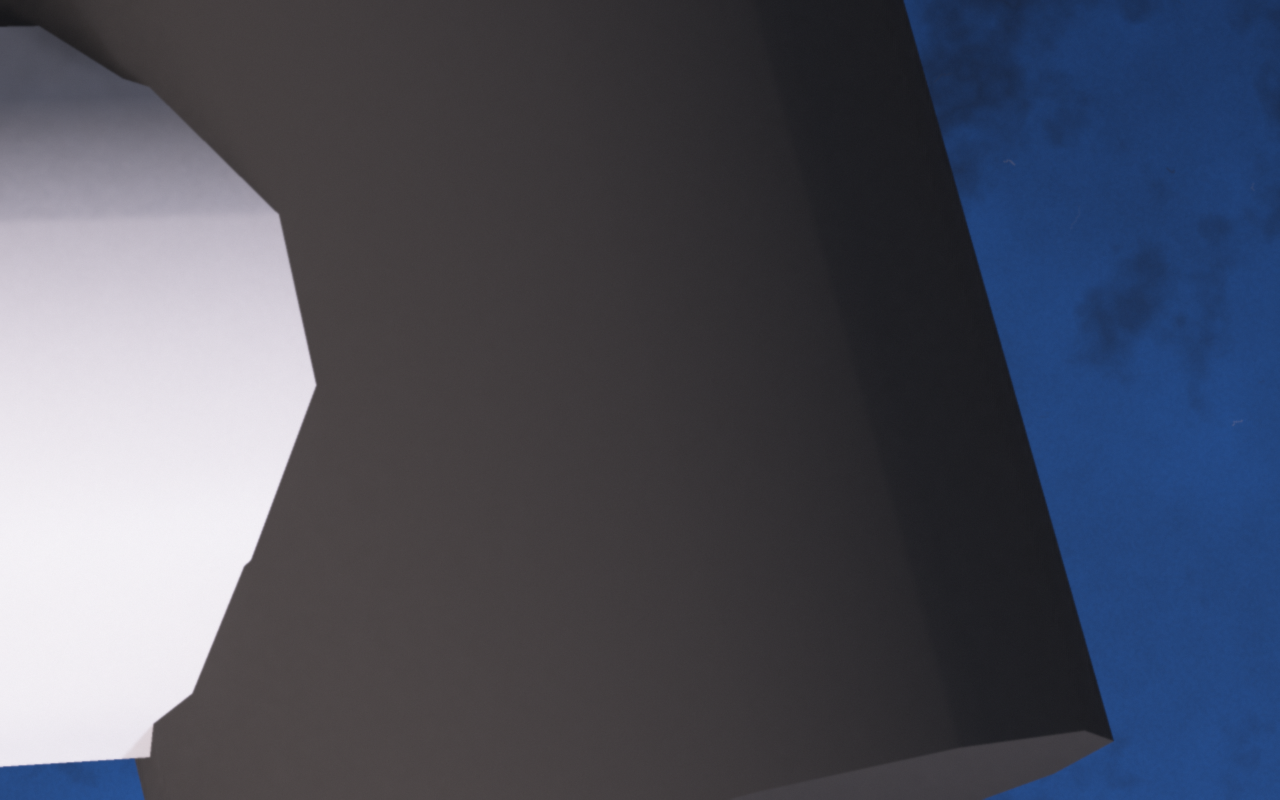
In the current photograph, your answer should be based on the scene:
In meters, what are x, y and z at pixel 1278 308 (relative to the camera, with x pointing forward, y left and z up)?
(0.897, -0.130, 0.019)

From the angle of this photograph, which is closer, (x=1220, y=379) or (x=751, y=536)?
(x=751, y=536)

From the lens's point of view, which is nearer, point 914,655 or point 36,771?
point 914,655

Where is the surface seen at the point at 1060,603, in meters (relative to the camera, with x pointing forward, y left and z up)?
(0.489, -0.047, -0.023)

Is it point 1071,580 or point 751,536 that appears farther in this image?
point 1071,580

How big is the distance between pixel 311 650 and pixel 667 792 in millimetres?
41

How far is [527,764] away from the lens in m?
0.447

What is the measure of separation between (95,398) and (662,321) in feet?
0.194

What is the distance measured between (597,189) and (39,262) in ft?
0.192

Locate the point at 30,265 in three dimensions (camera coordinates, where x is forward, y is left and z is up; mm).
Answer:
(455, 63, 14)

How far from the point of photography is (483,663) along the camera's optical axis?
0.449 metres

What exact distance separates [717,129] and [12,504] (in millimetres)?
84

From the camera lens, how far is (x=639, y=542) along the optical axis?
17.77 inches

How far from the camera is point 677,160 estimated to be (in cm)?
46.3

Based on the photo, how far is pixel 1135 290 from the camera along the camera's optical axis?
0.899 meters

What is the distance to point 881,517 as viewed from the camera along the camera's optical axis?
0.461 meters

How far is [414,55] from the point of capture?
1.514ft

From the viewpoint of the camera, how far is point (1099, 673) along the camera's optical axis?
0.884 meters

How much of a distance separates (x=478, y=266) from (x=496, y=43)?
0.024 m

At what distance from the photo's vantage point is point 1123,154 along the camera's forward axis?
0.904m

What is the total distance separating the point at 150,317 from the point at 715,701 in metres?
0.071
